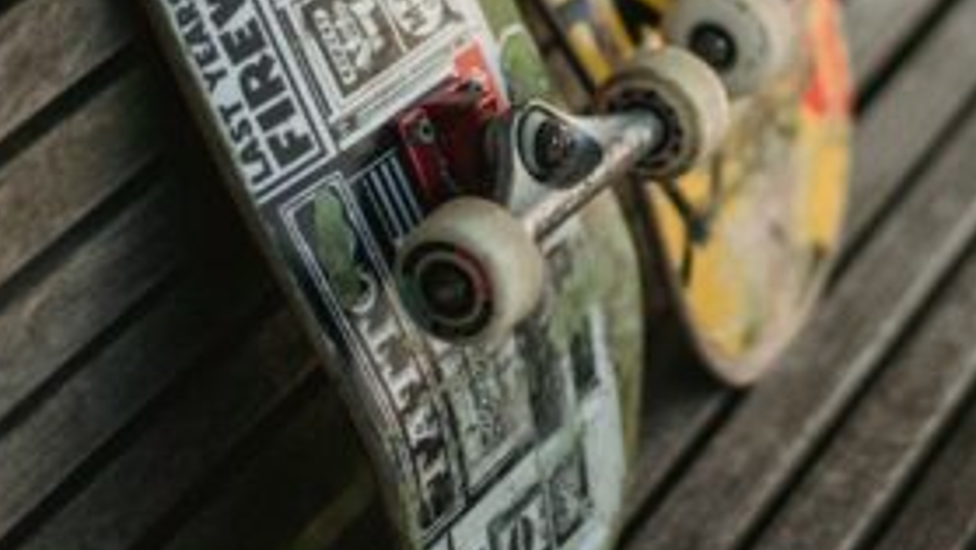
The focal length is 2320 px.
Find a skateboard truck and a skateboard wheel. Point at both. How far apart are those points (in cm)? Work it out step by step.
Skateboard truck: pixel (543, 187), depth ≈ 93.0 cm
Skateboard wheel: pixel (470, 271), depth ≈ 85.4 cm
Gap across the image ≈ 3.7 cm
Depth gap = 93.0 - 85.4 = 7.6 cm
Distance = √(gap across the image² + depth gap²) = √(3.7² + 7.6²) = 8.5 cm
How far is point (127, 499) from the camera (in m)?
0.90
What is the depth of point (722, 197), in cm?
110.5
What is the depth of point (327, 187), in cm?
89.4
